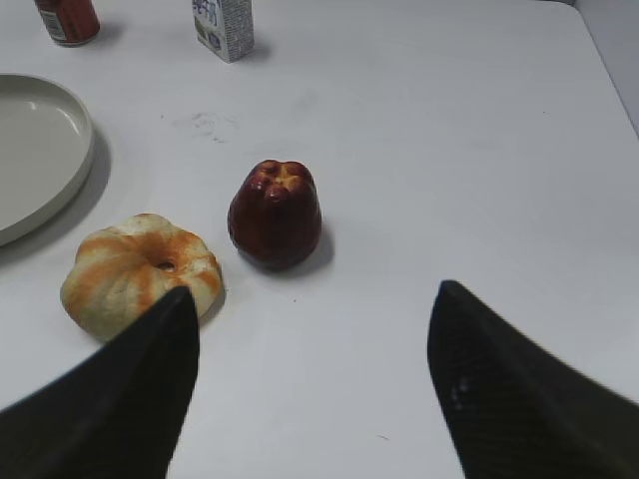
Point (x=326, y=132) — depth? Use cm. Somewhere near 48.3cm.
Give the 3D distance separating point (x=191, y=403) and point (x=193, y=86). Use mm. Straight line: 333mm.
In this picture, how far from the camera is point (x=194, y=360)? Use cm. It's roughly 11.5cm from the lens.
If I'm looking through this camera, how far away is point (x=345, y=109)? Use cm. Around 50.5cm.
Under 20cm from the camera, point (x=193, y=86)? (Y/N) N
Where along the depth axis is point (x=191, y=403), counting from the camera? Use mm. Its depth is about 321mm.
